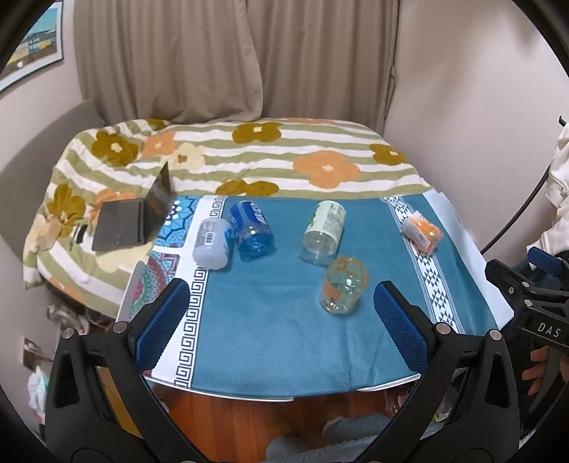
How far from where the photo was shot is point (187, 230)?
16.63 inches

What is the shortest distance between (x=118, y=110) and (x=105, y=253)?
118.9cm

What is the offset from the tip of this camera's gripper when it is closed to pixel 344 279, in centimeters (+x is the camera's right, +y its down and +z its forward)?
(8.1, 4.6, 14.2)

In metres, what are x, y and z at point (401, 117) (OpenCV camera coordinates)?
(0.770, -0.649, 1.156)

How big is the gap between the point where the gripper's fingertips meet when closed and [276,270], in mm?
246

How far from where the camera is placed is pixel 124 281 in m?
0.52

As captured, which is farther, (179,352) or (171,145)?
(171,145)

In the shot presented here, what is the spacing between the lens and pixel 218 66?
105.0 centimetres

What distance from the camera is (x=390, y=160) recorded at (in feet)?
3.21

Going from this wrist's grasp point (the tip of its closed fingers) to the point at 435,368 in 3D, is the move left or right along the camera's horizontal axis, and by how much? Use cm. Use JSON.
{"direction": "right", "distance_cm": 5.0}

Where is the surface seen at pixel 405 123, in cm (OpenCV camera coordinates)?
(77.8, -59.7, 112.9)

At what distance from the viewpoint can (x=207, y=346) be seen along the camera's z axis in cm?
26.9

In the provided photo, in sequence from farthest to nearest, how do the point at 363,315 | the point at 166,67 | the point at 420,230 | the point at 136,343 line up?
the point at 166,67 → the point at 420,230 → the point at 363,315 → the point at 136,343

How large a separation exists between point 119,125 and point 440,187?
191.1 cm

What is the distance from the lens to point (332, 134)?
1.13 metres

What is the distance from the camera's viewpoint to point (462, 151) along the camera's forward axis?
28.50 inches

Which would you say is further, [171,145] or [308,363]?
[171,145]

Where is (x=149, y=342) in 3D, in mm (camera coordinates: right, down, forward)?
(-51, 48, 63)

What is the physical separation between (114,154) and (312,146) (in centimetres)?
105.3

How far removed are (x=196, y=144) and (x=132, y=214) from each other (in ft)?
1.71

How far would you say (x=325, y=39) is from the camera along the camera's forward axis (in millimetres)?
1026

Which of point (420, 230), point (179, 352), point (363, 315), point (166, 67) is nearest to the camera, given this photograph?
point (179, 352)

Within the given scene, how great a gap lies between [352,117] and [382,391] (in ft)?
5.34

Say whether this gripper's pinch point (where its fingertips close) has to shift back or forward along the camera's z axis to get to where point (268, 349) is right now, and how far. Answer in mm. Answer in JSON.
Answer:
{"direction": "forward", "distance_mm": 142}

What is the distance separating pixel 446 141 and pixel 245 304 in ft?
3.73

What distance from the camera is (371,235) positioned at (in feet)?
1.41

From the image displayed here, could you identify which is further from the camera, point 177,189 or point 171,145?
point 171,145
